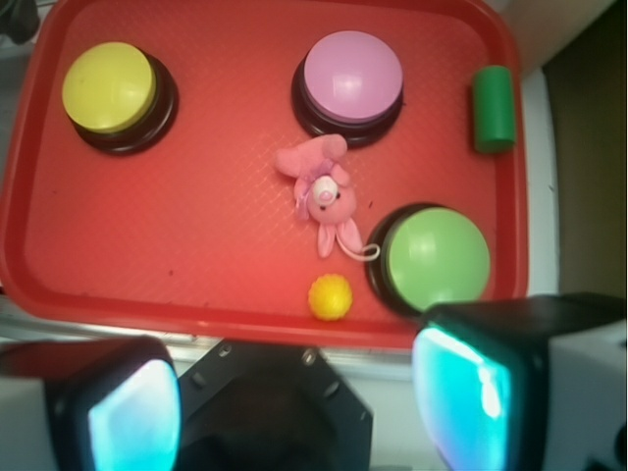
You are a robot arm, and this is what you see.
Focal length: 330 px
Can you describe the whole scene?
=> A red tray holds three round push buttons with black bases, topped in yellow, pinkish purple and light green. A pink toy bunny, a small bumpy yellow object and a green cylinder are also on the tray. Dark gripper parts with glowing blue-green surfaces show at the bottom of the view.
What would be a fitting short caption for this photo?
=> Buttons and toys on a tray
How far off is the green button seen at (x=436, y=256) from whoever took this picture? Roughly is fine.
=> 23 cm.
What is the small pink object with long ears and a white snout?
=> A toy bunny
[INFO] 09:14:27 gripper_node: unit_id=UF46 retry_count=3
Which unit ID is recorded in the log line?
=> The unit ID in the log line is UF46.
